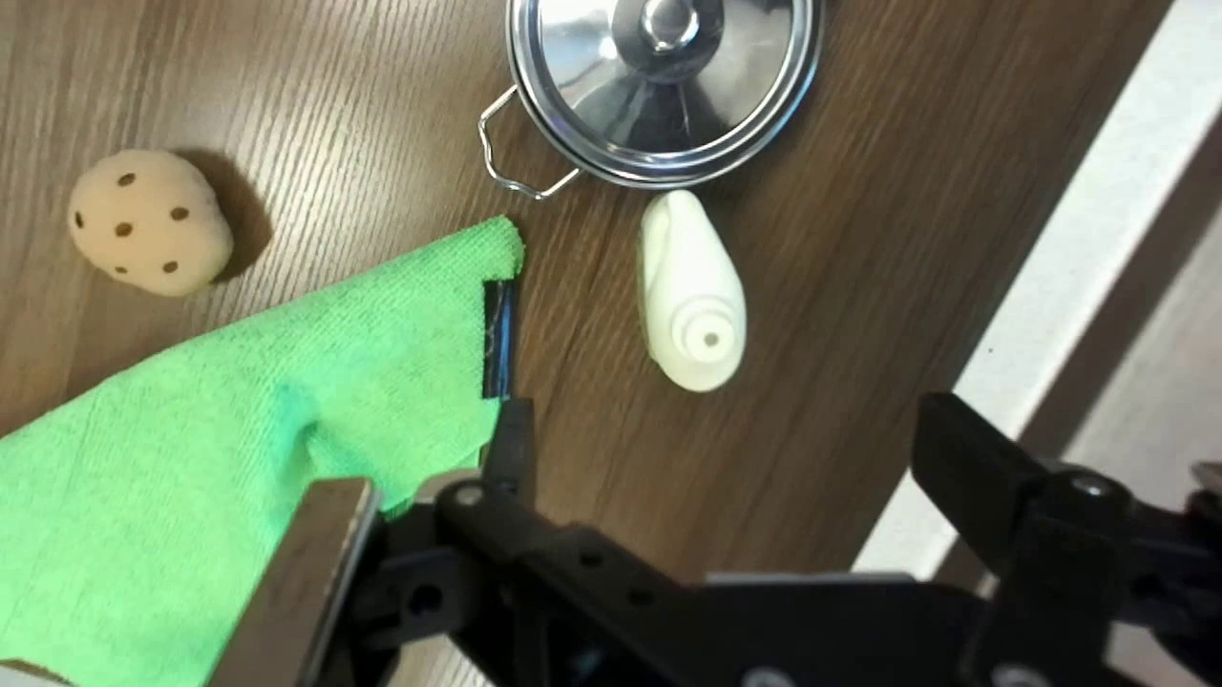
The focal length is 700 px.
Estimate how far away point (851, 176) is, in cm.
27.0
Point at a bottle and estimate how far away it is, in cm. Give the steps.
Position in the image: (695, 287)
Endpoints: (691, 191), (695, 392)
Size in the image = √((695 - 691)² + (392 - 191)²) = 201 px
Real size ≈ 6.9 cm
Distance = focal length · real size / size in the image = 700 · 6.9 / 201 = 24.0 cm
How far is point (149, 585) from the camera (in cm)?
31.2
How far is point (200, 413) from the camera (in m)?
0.278
